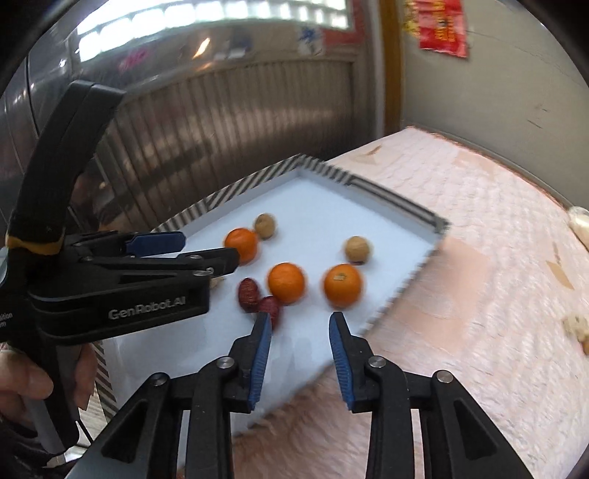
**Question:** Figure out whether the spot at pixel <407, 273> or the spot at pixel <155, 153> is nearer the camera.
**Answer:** the spot at pixel <407, 273>

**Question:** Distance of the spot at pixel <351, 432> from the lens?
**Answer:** 4.3 in

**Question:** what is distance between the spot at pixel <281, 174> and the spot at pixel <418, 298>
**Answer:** 9.1 in

